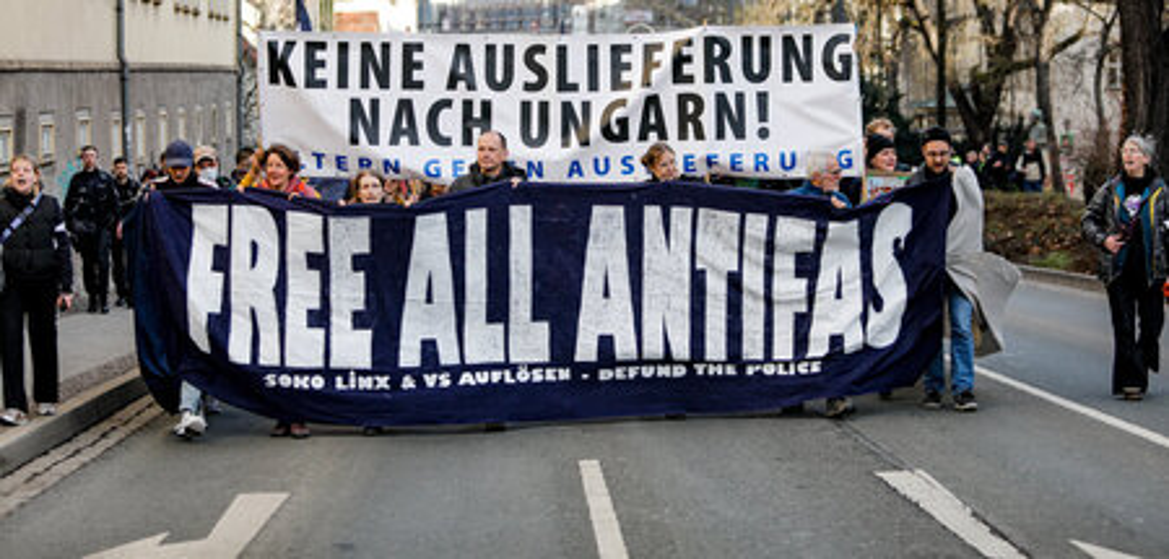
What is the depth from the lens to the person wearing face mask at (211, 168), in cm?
1364.1
